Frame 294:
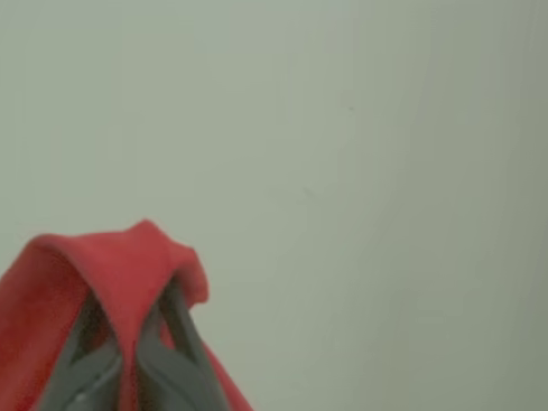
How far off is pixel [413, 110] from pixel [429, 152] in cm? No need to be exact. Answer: Approx. 5 cm.
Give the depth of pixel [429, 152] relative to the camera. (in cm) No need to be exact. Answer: Approx. 62 cm.
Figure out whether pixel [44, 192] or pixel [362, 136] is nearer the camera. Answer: Pixel [44, 192].
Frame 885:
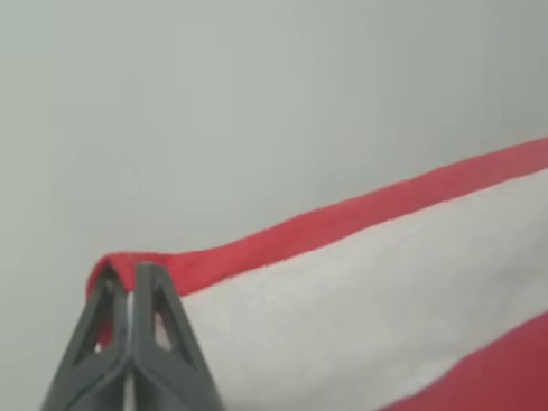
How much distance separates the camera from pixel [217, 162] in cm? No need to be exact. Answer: Approx. 50 cm.
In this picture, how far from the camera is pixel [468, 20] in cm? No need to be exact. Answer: Approx. 68 cm.
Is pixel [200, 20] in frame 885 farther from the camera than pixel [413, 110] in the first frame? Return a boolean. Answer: False
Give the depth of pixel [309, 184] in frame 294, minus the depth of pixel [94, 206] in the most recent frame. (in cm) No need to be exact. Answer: 12 cm.
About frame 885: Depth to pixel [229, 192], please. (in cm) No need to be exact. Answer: Approx. 51 cm.
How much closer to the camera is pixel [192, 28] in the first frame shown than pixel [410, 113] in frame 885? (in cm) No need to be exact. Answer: 16 cm.
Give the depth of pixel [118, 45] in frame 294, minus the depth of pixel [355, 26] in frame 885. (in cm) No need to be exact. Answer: -12 cm.
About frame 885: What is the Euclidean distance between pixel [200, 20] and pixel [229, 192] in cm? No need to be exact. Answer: Approx. 15 cm.
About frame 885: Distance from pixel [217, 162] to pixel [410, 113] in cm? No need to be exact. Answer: Approx. 25 cm.
